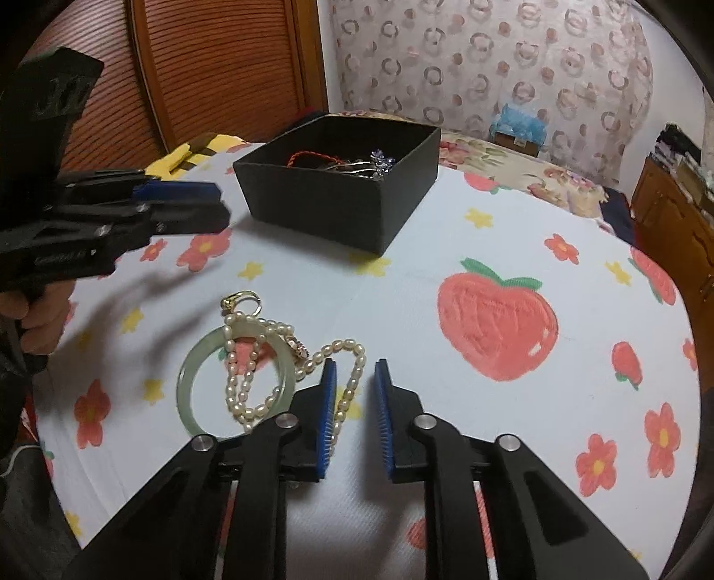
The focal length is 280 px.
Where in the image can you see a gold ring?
(235, 298)

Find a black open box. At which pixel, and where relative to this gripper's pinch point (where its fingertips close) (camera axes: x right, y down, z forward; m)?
[313,196], offset (-0.029, -0.105, 0.040)

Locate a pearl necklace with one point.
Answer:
(243, 396)

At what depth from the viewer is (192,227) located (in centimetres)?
12.0

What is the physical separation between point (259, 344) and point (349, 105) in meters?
2.39

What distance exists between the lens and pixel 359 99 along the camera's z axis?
1786 millimetres

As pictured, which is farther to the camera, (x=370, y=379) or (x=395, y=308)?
(x=395, y=308)

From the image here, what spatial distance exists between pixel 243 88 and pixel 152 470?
3.911ft

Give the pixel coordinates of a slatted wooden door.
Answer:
[214, 67]

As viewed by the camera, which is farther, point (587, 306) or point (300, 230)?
point (300, 230)

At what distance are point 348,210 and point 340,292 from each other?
0.167ft

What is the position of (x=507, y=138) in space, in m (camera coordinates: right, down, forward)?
(0.946, -1.016, 1.304)

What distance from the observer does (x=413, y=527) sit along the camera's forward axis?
0.08m

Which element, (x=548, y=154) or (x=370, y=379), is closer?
(x=370, y=379)

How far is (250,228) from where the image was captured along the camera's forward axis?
21.9 cm

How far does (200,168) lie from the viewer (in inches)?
13.71

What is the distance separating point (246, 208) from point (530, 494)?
283 mm

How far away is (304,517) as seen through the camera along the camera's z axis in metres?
0.09

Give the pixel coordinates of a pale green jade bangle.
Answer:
[192,370]

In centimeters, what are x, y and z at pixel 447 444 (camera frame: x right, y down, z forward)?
(2.7, 4.1, 6.9)

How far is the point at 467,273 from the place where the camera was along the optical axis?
0.17 metres

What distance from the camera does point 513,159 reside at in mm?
906
